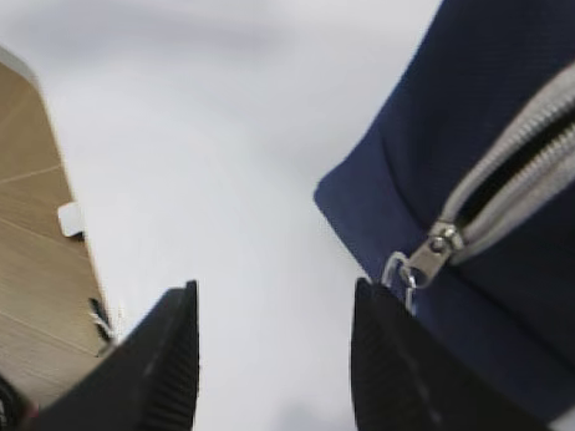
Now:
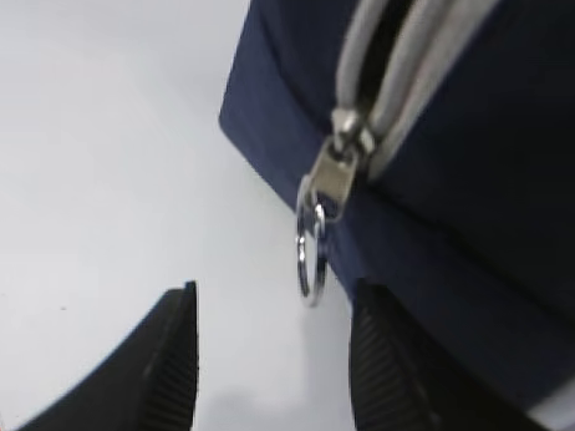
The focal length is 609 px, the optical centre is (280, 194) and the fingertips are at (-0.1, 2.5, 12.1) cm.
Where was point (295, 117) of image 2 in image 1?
[401, 216]
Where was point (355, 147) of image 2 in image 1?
[449, 246]
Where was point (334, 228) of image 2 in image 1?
[418, 292]
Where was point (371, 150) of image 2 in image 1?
[459, 248]
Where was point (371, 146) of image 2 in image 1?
[460, 246]
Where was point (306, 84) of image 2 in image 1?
[417, 198]
